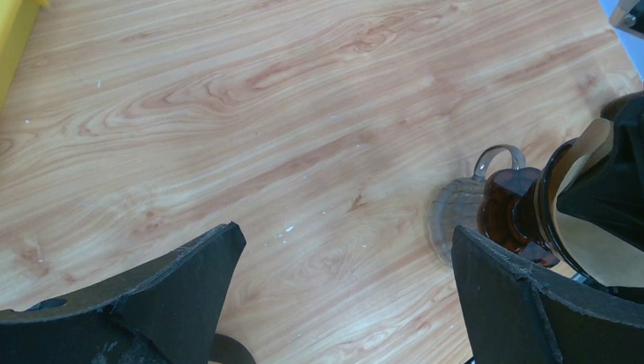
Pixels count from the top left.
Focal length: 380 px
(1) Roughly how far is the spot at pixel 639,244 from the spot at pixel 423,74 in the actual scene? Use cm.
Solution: 30 cm
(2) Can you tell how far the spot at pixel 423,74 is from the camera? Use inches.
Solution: 18 in
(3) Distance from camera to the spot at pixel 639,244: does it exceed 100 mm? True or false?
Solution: True
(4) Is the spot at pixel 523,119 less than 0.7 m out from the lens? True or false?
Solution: True
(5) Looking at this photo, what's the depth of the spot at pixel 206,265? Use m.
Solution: 0.12 m
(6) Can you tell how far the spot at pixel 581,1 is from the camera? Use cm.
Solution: 55 cm
